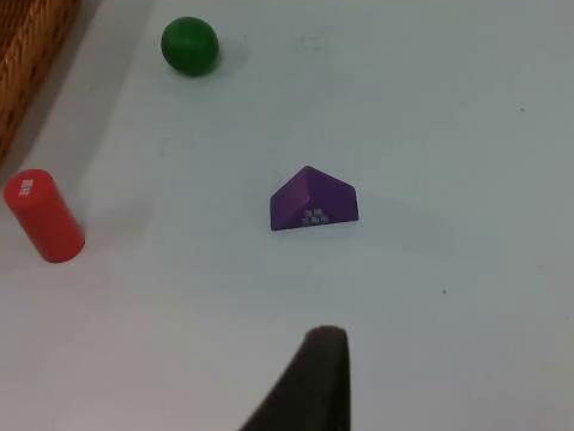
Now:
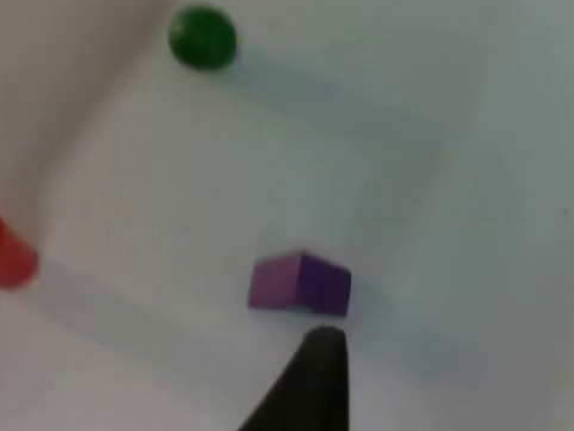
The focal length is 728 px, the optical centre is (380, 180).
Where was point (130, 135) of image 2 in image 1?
[144, 132]
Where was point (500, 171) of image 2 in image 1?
[462, 92]
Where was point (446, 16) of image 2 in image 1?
[389, 2]
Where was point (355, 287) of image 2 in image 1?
[360, 199]
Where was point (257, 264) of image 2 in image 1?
[273, 196]
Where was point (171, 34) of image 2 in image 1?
[164, 42]
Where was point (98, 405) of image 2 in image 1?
[156, 325]
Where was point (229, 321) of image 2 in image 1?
[257, 241]
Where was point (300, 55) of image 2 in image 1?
[275, 51]
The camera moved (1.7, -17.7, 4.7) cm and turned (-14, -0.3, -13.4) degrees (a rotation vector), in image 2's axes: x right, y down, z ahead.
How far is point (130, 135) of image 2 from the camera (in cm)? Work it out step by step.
Same point in image 1: (144, 132)
Lens distortion: small
With the camera's turn undone = (144, 132) rotated by (14, 0.3, 13.4) degrees = (175, -109)
Disparity in y = -109 − 135 = -244 px
Pixels from centre = -109 − 180 = -289 px
Depth = (focal length × move down − pixels from centre × move ahead) / disparity = (728 × (-17.7) − (-289) × 4.7) / (-244) = (-12885.6 − (-1358.3)) / (-244) = -11527.3 / (-244) = 47.2 cm
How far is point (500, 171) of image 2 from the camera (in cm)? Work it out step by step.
Same point in image 1: (462, 92)
Lens distortion: small
With the camera's turn undone = (462, 92) rotated by (14, 0.3, 13.4) degrees = (512, -72)
Disparity in y = -72 − 171 = -243 px
Pixels from centre = -72 − 180 = -252 px
Depth = (focal length × move down − pixels from centre × move ahead) / disparity = (728 × (-17.7) − (-252) × 4.7) / (-243) = (-12885.6 − (-1184.4)) / (-243) = -11701.2 / (-243) = 48.2 cm
